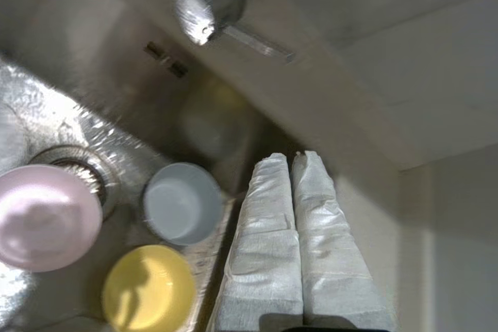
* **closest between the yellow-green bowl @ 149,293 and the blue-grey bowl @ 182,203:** The yellow-green bowl
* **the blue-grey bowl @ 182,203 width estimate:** 0.13 meters
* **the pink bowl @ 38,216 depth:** 0.41 meters
